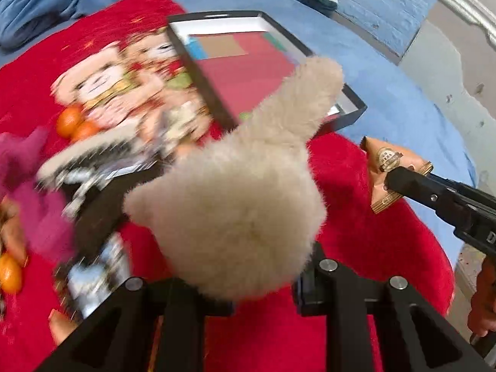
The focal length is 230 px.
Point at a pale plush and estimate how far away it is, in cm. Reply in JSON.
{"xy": [236, 214], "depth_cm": 5.9}
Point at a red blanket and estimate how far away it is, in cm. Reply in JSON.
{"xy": [262, 350], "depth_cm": 15.2}
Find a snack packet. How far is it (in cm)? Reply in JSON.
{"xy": [385, 156], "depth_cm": 15.5}
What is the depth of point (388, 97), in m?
0.432
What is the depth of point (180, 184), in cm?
6.1
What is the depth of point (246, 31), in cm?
42.2
